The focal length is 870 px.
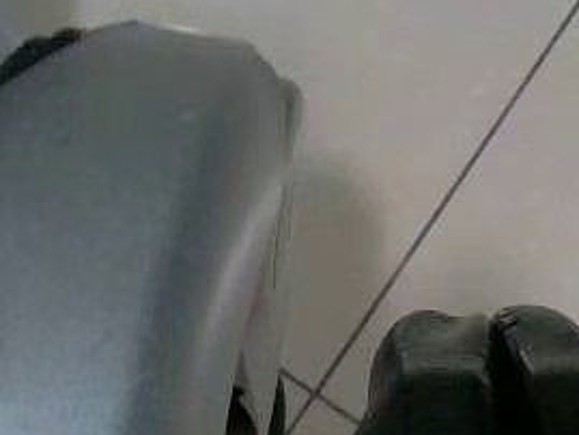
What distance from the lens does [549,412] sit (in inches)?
2.64

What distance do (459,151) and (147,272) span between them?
49.2cm

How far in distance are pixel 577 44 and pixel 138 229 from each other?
55.4cm

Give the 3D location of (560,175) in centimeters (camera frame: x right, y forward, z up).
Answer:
(19.3, 60.7, 3.0)

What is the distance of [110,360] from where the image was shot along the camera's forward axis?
125mm

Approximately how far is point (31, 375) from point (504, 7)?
57.6 centimetres

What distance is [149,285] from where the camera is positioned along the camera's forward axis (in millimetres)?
139

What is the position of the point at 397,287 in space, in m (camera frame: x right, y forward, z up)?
(0.072, 0.582, -0.048)

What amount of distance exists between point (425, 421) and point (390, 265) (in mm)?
522

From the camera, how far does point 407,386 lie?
2.84 inches

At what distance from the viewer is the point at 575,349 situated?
0.255ft

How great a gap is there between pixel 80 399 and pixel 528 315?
6.1 centimetres

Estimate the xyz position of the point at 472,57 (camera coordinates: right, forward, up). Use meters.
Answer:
(0.132, 0.625, 0.115)

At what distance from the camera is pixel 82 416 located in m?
0.117

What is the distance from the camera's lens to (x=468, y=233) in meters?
0.594

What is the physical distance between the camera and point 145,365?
0.127 m

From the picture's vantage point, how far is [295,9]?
0.629 m
